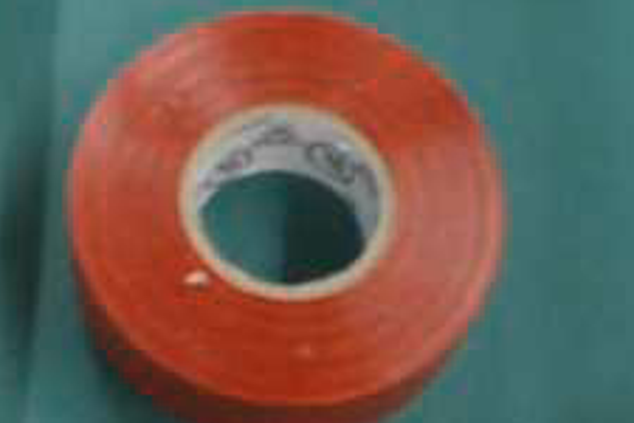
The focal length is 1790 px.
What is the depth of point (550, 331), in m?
0.32
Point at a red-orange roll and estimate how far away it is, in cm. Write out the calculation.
Position in the image: (300, 91)
Edge pixels: (71, 225), (502, 225)
Apparent span = 502 - 71 = 431 px
Actual span ~ 7.3 cm
Distance = focal length * actual span / apparent span = 1790 * 7.3 / 431 = 30.3 cm
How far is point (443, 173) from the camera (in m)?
0.31
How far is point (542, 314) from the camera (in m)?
0.32
